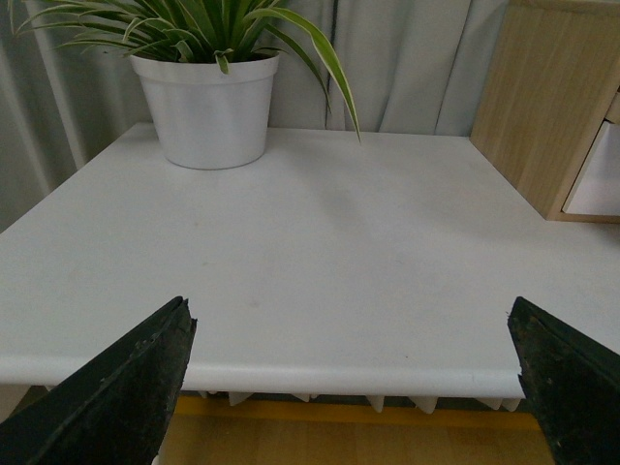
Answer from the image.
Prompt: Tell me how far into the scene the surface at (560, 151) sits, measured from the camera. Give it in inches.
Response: About 16.4 inches.

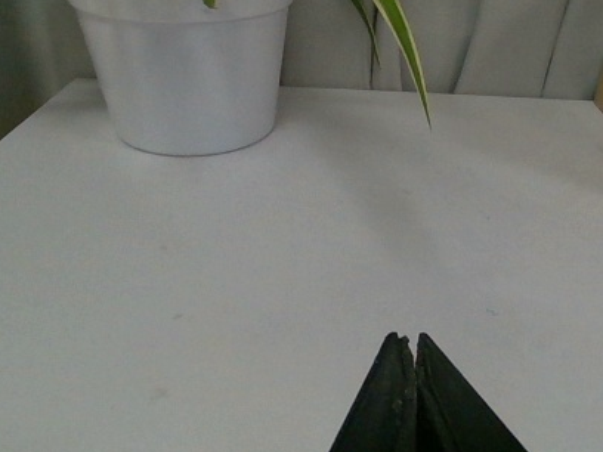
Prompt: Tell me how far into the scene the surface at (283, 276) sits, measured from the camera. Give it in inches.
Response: About 14.2 inches.

